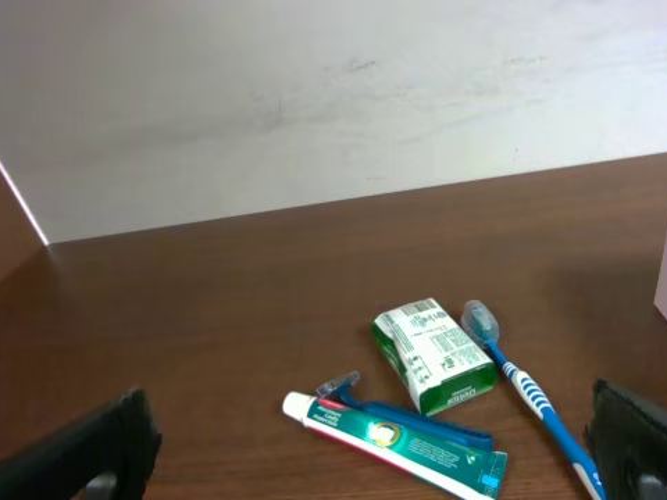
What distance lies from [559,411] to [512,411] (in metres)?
0.029

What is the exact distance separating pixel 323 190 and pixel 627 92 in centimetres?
40.7

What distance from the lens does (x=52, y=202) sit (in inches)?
27.05

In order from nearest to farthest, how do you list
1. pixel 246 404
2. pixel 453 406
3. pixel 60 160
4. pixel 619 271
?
pixel 453 406
pixel 246 404
pixel 619 271
pixel 60 160

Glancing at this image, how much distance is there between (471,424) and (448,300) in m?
0.132

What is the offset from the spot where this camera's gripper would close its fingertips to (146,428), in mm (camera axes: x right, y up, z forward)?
(-46, -3, 1)

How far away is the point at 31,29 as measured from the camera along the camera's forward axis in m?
0.572

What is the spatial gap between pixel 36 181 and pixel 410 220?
0.530m

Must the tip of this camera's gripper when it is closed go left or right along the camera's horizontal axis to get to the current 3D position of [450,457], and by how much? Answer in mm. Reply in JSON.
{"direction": "right", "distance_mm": 59}

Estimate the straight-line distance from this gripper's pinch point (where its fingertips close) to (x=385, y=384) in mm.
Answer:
243

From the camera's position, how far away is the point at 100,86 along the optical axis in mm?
594

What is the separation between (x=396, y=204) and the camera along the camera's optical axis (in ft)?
1.918

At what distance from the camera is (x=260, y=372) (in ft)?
1.210

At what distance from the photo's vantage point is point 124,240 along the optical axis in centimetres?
67.4

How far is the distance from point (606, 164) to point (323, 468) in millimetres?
518

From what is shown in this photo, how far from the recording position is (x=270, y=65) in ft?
1.827

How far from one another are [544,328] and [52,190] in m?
0.673

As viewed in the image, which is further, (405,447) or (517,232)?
(517,232)

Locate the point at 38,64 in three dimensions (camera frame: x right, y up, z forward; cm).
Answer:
(-36.3, 23.0, 59.0)

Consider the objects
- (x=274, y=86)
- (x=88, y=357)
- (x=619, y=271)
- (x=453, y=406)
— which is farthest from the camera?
(x=274, y=86)

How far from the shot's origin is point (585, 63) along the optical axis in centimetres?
51.1

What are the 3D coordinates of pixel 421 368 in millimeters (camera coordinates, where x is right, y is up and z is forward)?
(58, -78, 293)

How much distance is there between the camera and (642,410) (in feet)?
0.241

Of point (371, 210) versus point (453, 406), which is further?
point (371, 210)

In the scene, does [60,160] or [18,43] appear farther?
[60,160]

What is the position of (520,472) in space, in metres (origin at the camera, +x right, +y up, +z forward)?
(0.106, -0.127, 0.245)

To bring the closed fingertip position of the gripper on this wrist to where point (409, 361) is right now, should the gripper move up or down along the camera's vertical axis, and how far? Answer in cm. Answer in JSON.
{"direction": "down", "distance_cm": 4.2}
